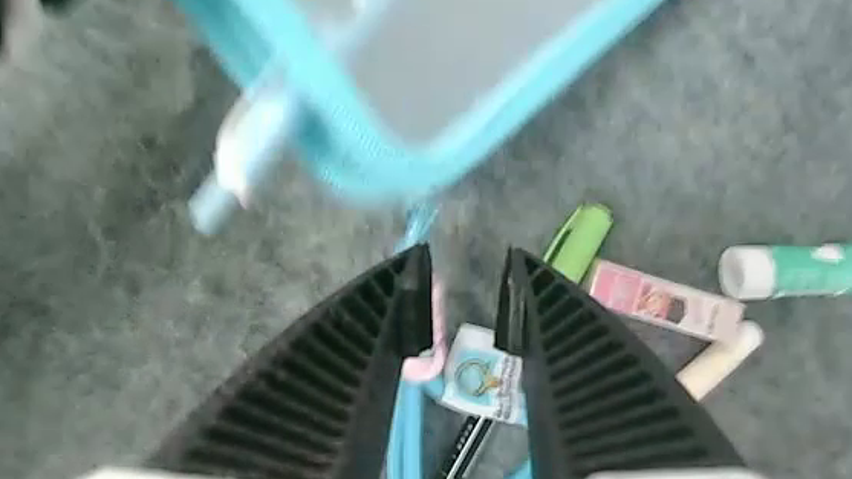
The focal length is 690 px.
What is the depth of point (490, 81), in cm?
22.9
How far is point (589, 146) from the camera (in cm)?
26.8
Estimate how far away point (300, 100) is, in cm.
18.9
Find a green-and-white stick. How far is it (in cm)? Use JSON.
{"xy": [829, 270], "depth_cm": 25.8}
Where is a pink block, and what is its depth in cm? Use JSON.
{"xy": [664, 303], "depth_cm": 25.3}
